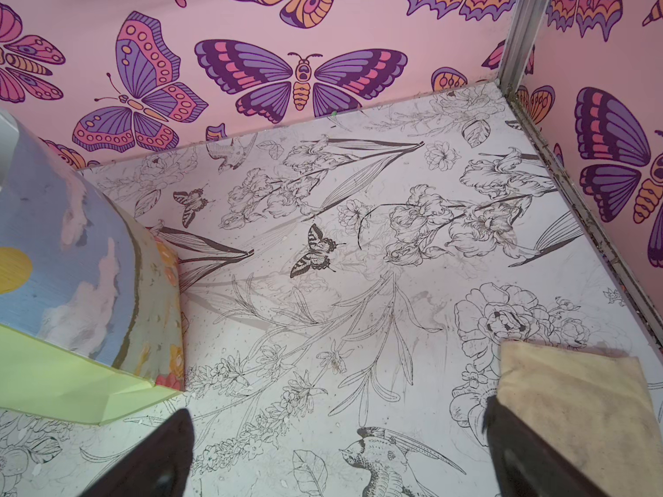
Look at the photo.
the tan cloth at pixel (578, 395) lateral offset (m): right by 0.24
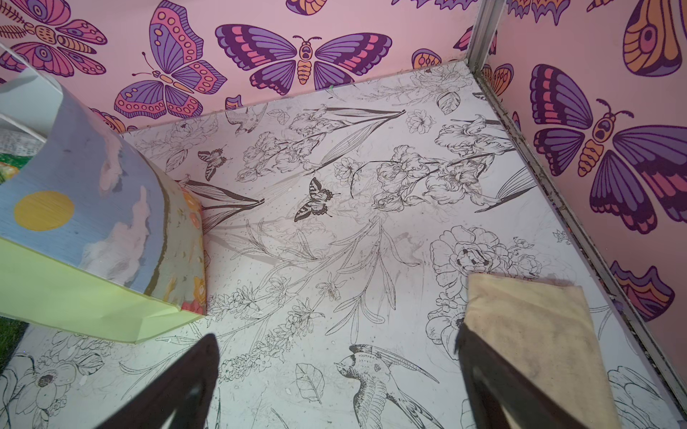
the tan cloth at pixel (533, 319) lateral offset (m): right by 0.23
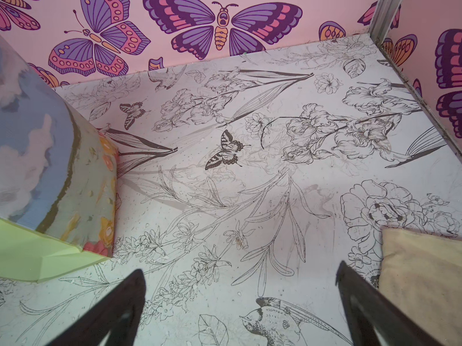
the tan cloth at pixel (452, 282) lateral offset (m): right by 0.23
